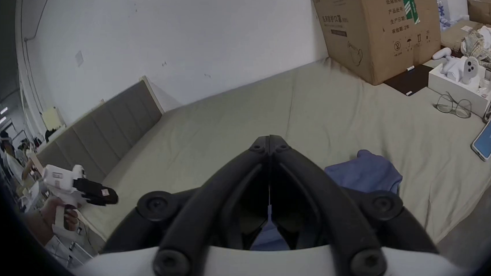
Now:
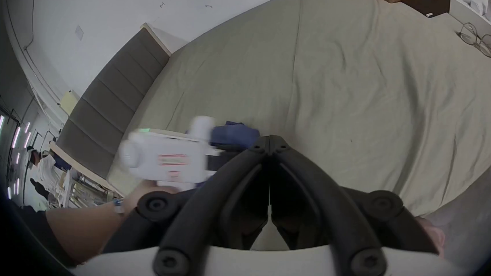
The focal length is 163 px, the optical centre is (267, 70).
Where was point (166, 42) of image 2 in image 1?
[161, 100]
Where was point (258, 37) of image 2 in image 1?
[253, 115]
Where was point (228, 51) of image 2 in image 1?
[223, 125]
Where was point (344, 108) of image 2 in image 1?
hidden
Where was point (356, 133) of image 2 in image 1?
hidden
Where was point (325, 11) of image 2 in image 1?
[315, 95]
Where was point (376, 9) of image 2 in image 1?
[361, 93]
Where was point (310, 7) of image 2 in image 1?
[301, 91]
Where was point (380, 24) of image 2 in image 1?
[363, 108]
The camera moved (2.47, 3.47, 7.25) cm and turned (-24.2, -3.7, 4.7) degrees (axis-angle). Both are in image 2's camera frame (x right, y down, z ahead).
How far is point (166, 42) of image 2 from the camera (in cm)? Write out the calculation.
In image 1: (161, 100)
Lens distortion: too large to triangulate
Depth: about 126.3 cm
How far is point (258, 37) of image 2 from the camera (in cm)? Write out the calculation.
In image 1: (253, 115)
Lens distortion: small
Corrected for the turn = (253, 115) rotated by (24.2, 3.7, -4.7) degrees = (265, 45)
Disparity in y = 45 - 37 = 8 px, too small to triangulate
Depth: about 69.5 cm
